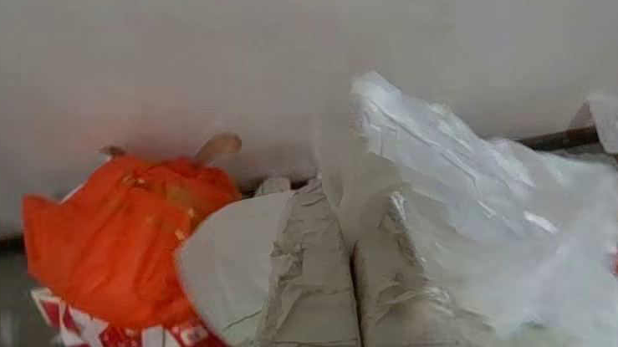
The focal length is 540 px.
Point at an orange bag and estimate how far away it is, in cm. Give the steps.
Position in the image: (104, 237)
Edge pixels: (89, 313), (145, 161)
Span in the image = sqrt((145 - 89)^2 + (313 - 161)^2) = 162 px
Actual span ≈ 17.8 cm
Depth = focal length * actual span / span in the image = 540 * 17.8 / 162 = 59.3 cm
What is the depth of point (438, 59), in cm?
61.5
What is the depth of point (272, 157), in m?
0.769
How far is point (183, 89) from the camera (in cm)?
58.4
